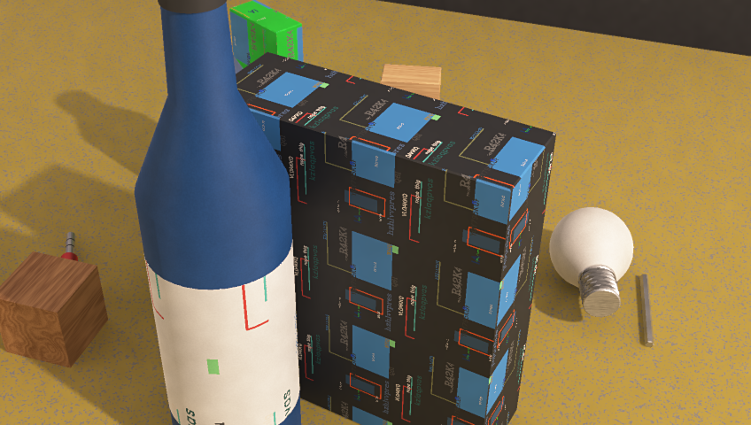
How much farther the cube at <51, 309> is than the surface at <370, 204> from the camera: 0.112 meters.
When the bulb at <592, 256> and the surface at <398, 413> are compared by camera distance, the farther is the bulb at <592, 256>.
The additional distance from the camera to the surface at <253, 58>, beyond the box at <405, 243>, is 0.376 meters.
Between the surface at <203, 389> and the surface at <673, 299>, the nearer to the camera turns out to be the surface at <203, 389>.
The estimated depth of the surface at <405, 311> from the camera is 0.525 meters.
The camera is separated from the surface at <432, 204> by 0.475 meters.
